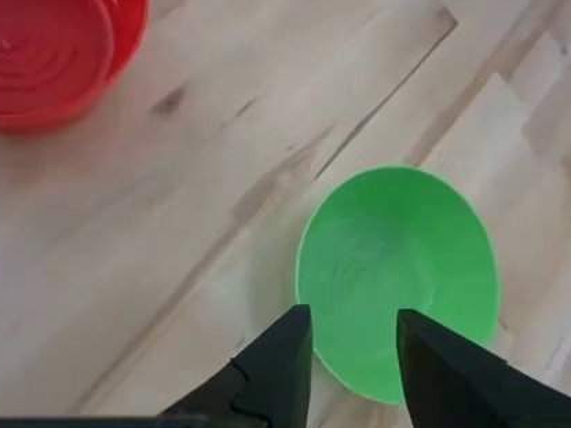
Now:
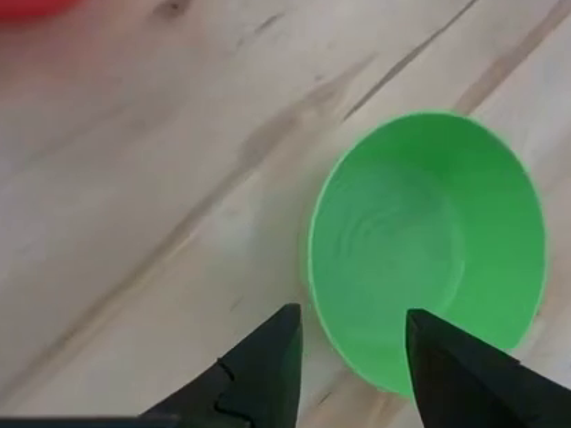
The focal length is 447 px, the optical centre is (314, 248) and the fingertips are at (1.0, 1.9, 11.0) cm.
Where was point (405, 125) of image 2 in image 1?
[364, 180]
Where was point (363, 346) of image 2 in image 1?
[356, 368]
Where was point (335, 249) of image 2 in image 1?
[320, 289]
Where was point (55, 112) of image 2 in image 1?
[77, 199]
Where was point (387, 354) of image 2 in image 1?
[377, 370]
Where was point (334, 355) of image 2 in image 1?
[330, 378]
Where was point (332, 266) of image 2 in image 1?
[319, 303]
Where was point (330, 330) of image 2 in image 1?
[325, 359]
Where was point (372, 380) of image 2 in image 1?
[366, 395]
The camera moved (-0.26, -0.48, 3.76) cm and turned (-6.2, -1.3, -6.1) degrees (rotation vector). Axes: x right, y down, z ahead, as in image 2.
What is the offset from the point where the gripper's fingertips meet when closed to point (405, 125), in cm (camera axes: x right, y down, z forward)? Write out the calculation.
Match in image 1: (364, 180)
Lens distortion: small
Without the rotation = (364, 180) rotated by (6.2, 1.3, 6.1) degrees = (385, 136)
Shift in x = 385 - 405 = -20 px
Pixels from centre = 385 - 314 = 71 px
Depth = (focal length * move right - pixels from centre * move ahead) / shift = (447 * (-0.26) - 71 * 3.76) / (-20) = (-116.22 - 266.96) / (-20) = -383.18 / (-20) = 19.2 cm
Right of the camera = (x - centre x) * depth / focal length = (405 - 314) * 19.2 / 447 = 3.9 cm
Down from the camera = (y - centre y) * depth / focal length = (125 - 248) * 19.2 / 447 = -5.3 cm
Offset = (right, down, depth) - fingertips = (3.9, -5.3, 19.2) - (1.0, 1.9, 11.0) = (2.9, -7.2, 8.2) cm
Between the fingers? no
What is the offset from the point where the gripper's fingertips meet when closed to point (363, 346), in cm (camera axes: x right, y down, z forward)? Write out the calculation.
Match in image 1: (356, 368)
Lens distortion: small
Without the rotation = (356, 368) rotated by (6.2, 1.3, 6.1) degrees = (355, 322)
Shift in y = 322 - 346 = -24 px
Pixels from centre = 322 - 248 = 74 px
Depth = (focal length * move down - pixels from centre * move ahead) / shift = (447 * (-0.48) - 74 * 3.76) / (-24) = (-214.56 - 278.24) / (-24) = -492.8 / (-24) = 20.5 cm
Right of the camera = (x - centre x) * depth / focal length = (363 - 314) * 20.5 / 447 = 2.2 cm
Down from the camera = (y - centre y) * depth / focal length = (346 - 248) * 20.5 / 447 = 4.5 cm
Offset = (right, down, depth) - fingertips = (2.2, 4.5, 20.5) - (1.0, 1.9, 11.0) = (1.2, 2.6, 9.5) cm
Between the fingers? no
